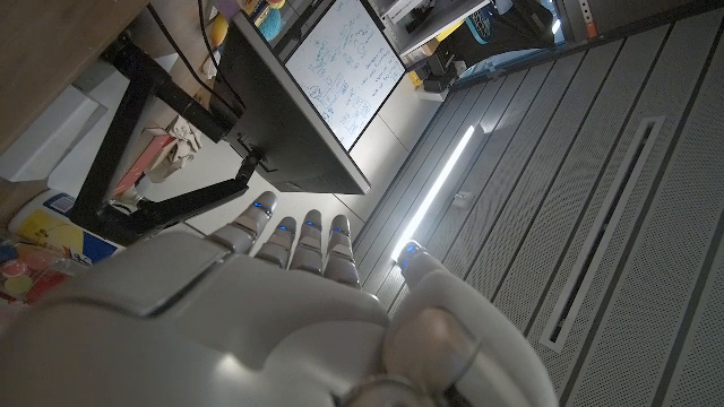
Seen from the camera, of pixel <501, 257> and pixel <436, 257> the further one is pixel <436, 257>.
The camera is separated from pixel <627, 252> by 1.07 meters.
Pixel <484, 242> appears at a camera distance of 1.56 meters.
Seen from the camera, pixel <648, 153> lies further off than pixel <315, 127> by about 0.73 meters.
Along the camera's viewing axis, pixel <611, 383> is 0.92 meters out.
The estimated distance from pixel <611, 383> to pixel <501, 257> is 0.62 meters.
